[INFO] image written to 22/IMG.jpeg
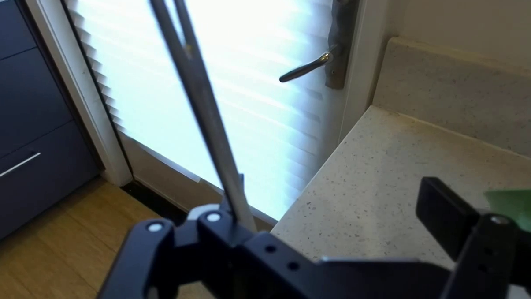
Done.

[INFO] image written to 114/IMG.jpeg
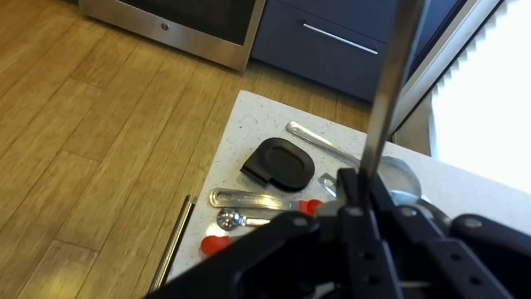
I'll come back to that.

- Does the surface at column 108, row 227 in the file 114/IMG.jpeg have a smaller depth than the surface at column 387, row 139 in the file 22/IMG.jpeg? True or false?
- false
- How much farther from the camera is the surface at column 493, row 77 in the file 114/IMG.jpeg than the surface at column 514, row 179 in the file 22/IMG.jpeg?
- 0.826 meters
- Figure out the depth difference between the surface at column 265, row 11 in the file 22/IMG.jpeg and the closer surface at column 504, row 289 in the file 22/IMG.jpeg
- ~0.516 meters
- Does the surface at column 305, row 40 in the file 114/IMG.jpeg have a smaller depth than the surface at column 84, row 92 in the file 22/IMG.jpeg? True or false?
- false
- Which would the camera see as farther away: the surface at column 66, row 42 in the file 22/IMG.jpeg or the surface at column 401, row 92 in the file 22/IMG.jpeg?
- the surface at column 66, row 42 in the file 22/IMG.jpeg
